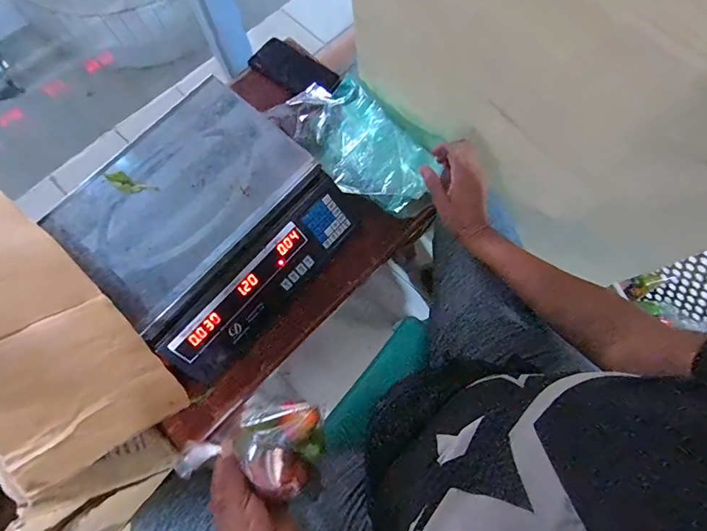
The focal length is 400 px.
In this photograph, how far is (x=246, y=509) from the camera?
1.186ft

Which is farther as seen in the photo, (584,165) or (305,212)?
(305,212)

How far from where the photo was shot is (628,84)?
341 mm

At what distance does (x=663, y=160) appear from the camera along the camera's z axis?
1.228ft

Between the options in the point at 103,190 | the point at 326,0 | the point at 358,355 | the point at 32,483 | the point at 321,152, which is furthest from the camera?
the point at 326,0

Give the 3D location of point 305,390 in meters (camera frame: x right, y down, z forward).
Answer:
(-0.102, 0.268, 0.861)

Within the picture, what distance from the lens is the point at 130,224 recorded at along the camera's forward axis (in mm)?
557

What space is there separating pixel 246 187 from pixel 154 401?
296 mm

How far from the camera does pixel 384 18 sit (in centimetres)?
53.3

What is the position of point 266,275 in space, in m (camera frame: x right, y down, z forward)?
(-0.125, 0.014, 0.586)

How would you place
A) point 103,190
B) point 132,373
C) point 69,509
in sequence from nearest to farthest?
1. point 69,509
2. point 132,373
3. point 103,190

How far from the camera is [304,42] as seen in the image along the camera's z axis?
116.8cm

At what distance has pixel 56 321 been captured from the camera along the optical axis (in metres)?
0.430

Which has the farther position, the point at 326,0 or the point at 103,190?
the point at 326,0

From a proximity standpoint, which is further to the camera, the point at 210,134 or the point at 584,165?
the point at 210,134

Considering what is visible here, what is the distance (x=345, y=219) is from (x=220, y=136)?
0.217 metres

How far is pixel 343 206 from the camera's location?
621 mm

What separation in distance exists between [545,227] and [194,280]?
0.502 m

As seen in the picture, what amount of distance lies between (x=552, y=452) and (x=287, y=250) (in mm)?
438

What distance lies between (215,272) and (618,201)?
1.657 ft

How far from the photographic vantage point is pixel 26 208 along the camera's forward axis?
3.503 ft

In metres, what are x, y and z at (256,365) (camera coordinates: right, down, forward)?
(-0.145, 0.150, 0.600)

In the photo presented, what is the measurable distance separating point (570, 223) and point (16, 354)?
0.654 meters
